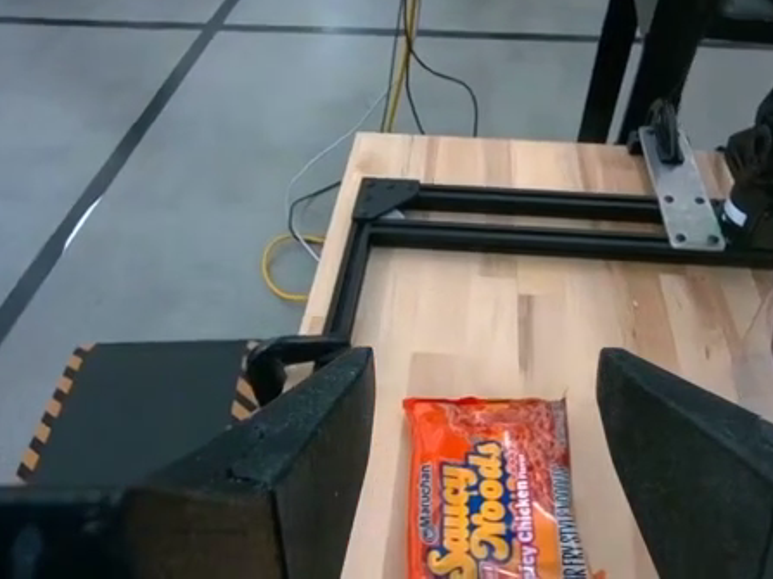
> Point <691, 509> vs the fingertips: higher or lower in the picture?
lower
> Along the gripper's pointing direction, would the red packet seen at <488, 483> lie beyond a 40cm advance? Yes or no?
no
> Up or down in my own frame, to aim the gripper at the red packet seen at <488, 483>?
down
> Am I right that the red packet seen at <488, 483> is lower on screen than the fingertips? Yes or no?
yes
